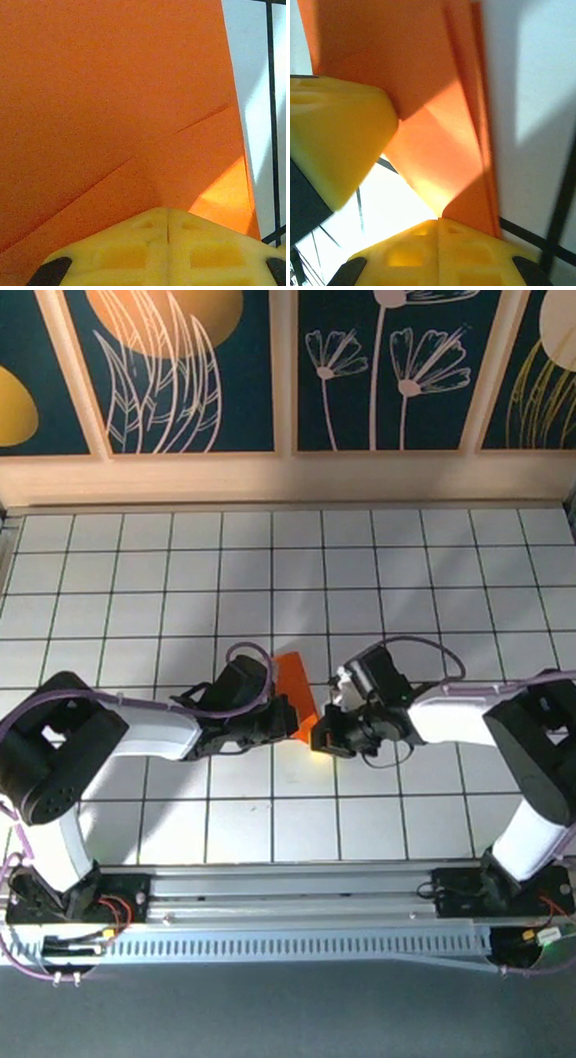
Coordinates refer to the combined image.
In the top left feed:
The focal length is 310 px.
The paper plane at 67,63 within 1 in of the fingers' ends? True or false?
false
